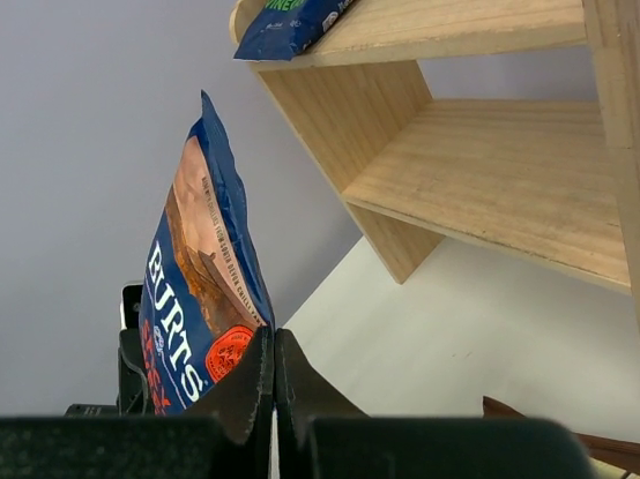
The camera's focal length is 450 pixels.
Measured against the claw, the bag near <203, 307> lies left.
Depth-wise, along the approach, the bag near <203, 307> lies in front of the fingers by 24 mm.
